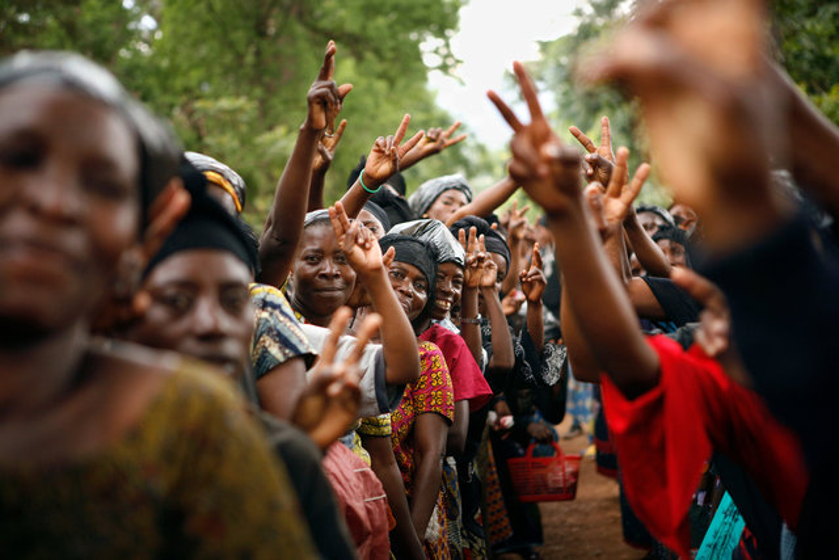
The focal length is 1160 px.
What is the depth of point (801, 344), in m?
1.640
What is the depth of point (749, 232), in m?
1.606
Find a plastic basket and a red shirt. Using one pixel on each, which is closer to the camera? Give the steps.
Plastic basket: pixel (544, 475), depth ≈ 473.0 cm
Red shirt: pixel (460, 367), depth ≈ 349.9 cm
Depths: 349.9 < 473.0
Answer: red shirt
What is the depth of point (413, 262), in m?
3.411
